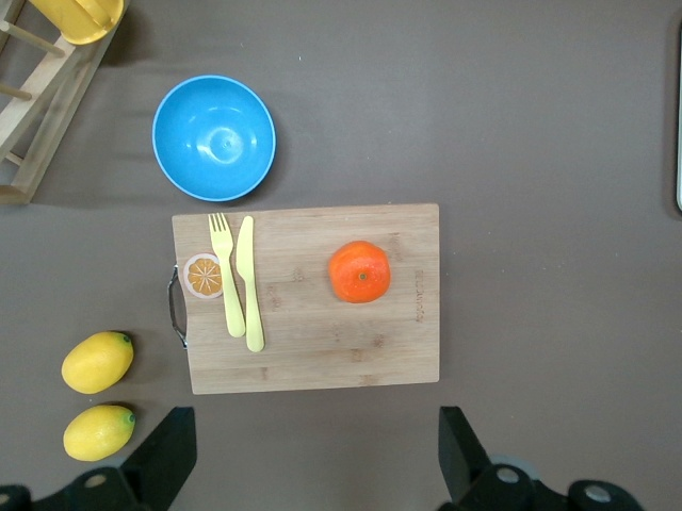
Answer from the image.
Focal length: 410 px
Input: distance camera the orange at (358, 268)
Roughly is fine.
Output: Close to 46 cm.
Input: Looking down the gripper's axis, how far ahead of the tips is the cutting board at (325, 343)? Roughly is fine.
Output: The cutting board is 37 cm ahead.
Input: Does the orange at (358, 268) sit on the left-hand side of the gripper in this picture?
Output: no
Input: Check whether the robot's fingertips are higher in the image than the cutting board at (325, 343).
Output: No.
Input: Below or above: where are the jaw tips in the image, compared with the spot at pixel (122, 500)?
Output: In the image, the jaw tips are above the spot at pixel (122, 500).
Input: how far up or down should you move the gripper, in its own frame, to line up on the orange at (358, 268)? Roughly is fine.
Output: Roughly 3 cm up.
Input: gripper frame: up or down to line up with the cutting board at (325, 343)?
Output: Shift down.
